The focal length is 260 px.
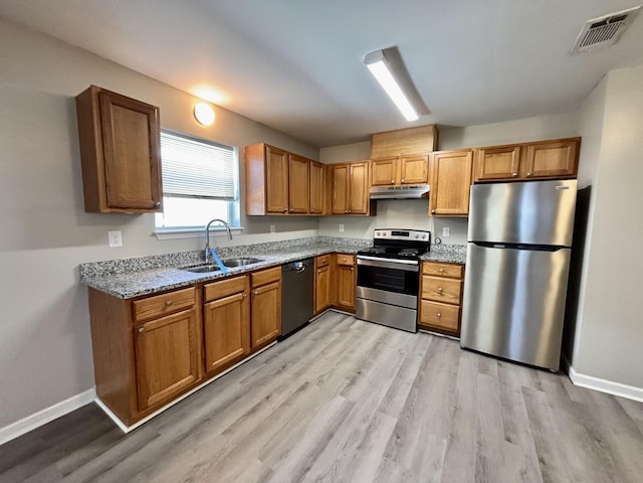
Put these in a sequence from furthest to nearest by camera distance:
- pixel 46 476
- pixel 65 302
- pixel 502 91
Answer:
1. pixel 502 91
2. pixel 65 302
3. pixel 46 476

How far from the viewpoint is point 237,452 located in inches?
62.3

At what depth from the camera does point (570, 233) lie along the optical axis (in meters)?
2.29

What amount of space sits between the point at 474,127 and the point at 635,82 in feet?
4.73

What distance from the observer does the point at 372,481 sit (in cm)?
142

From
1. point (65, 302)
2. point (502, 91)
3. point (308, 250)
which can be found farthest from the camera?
point (308, 250)

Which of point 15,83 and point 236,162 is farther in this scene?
point 236,162

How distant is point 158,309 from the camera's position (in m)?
1.78

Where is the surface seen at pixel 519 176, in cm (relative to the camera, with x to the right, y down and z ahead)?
(214, -70, 285)

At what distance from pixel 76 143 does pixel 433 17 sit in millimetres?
2481

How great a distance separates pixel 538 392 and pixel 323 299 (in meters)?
2.33

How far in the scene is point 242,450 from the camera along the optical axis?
160cm

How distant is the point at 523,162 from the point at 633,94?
88 cm

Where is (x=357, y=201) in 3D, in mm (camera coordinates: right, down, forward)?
(525, -584, 3887)

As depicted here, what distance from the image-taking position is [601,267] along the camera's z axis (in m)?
2.18

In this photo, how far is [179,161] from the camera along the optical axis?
257 cm

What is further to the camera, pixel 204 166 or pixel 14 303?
pixel 204 166

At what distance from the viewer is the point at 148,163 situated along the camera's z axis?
1994 mm

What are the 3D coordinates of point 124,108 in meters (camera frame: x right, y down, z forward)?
(-1.38, -0.93, 1.84)

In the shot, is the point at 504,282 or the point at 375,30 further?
the point at 504,282

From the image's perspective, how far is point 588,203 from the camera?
2.29 m

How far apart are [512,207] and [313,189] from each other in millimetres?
2396

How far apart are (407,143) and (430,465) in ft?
10.8
